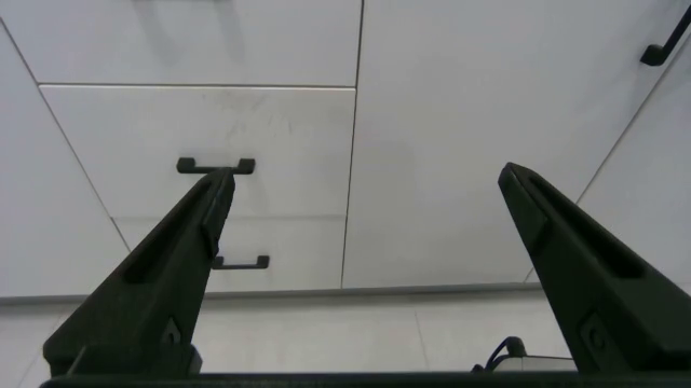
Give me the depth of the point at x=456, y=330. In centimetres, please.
~75.7 centimetres.
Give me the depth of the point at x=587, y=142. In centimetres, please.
~50.5 centimetres.
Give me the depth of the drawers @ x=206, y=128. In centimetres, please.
~45.4 centimetres.
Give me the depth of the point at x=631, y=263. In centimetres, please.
~8.2 centimetres.
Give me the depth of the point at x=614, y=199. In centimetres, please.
~58.9 centimetres.
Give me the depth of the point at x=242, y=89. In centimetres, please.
~42.1 centimetres.
